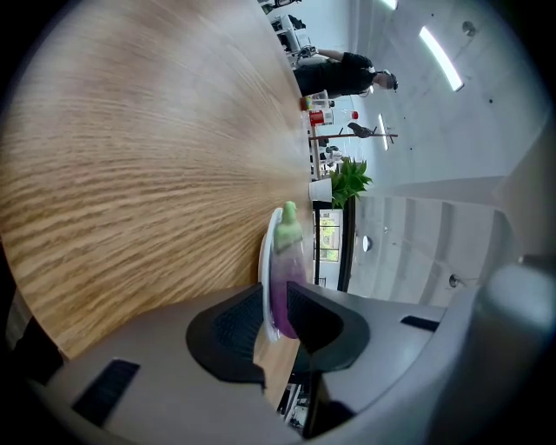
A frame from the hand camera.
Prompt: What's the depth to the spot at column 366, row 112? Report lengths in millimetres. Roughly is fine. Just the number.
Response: 3326

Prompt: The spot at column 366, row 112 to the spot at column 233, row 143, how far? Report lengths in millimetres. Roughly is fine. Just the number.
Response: 5929

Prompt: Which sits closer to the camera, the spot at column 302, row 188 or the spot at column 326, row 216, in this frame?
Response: spot at column 302, row 188

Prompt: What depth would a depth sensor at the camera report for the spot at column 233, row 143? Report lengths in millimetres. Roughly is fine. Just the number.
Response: 87

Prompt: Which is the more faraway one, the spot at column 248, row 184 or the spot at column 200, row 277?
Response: spot at column 248, row 184

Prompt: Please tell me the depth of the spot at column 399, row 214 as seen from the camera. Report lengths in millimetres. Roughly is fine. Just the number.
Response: 3311

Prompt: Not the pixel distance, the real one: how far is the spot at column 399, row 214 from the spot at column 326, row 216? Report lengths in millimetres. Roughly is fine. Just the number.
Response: 3012

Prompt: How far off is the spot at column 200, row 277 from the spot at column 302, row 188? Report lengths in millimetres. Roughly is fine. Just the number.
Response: 381

